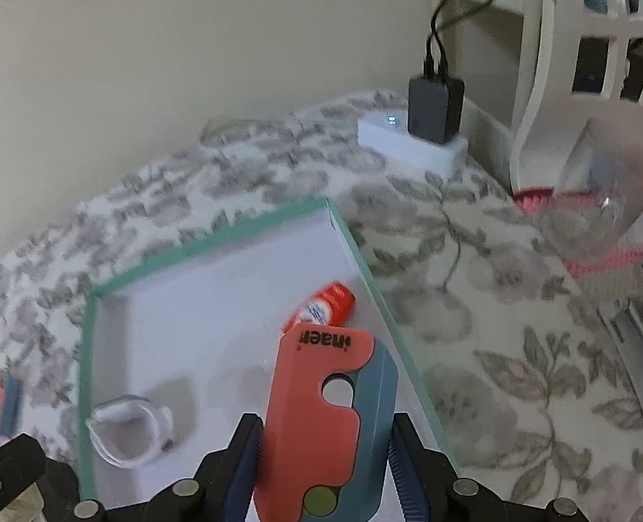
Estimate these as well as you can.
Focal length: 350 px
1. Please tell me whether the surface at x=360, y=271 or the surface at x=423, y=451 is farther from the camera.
The surface at x=360, y=271
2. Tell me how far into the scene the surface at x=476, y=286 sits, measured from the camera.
24.5 cm
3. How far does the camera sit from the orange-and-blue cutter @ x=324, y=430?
9.6 cm
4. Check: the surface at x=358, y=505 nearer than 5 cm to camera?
No
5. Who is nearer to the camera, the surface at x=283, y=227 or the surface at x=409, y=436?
The surface at x=409, y=436
